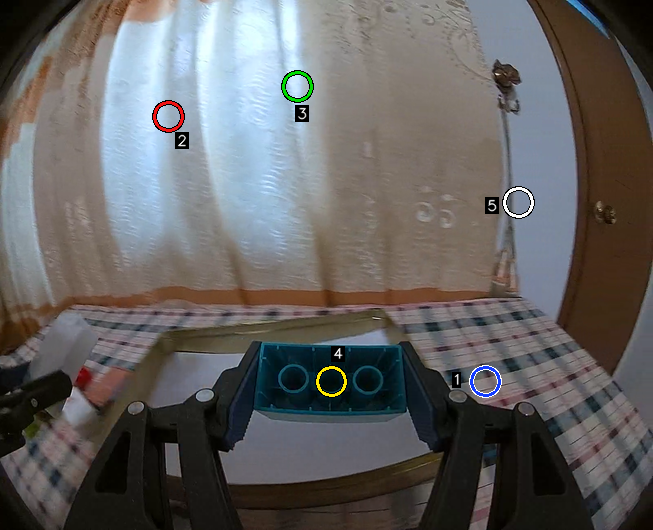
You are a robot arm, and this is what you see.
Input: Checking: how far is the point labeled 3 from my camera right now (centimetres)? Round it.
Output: 29 cm
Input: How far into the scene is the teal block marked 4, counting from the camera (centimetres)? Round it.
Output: 10 cm
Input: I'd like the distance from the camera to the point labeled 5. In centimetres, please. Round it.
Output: 38 cm
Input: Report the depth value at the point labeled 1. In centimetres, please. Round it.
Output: 23 cm
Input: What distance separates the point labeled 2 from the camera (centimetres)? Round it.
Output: 29 cm
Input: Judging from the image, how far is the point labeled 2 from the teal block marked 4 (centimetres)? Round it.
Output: 46 cm
